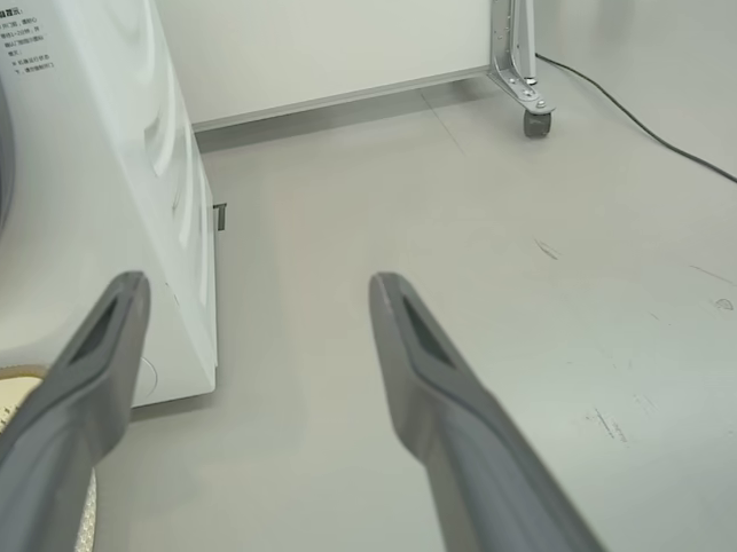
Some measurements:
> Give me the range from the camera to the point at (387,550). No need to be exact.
46cm.
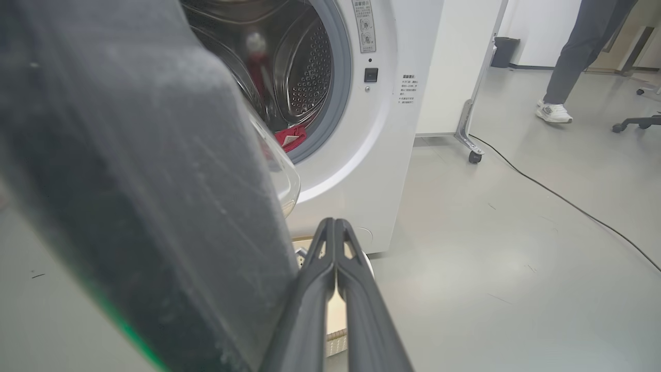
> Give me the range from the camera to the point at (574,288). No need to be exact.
55cm.
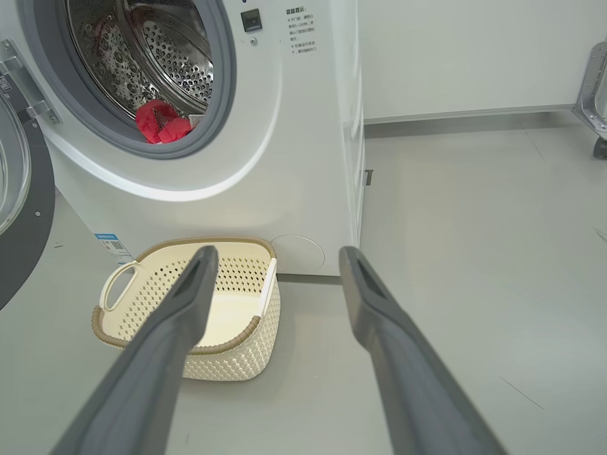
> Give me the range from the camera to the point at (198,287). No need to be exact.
8cm.
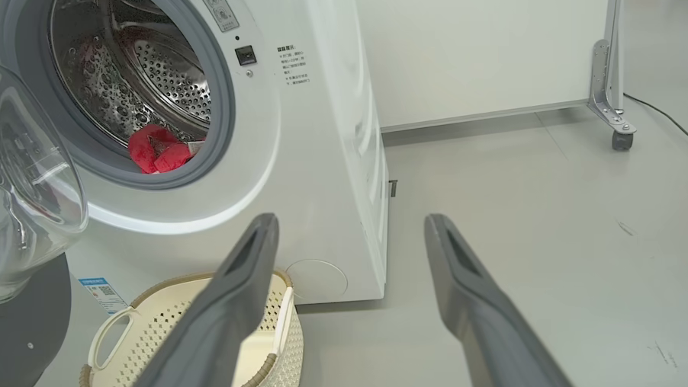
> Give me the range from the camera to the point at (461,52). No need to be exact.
85cm.
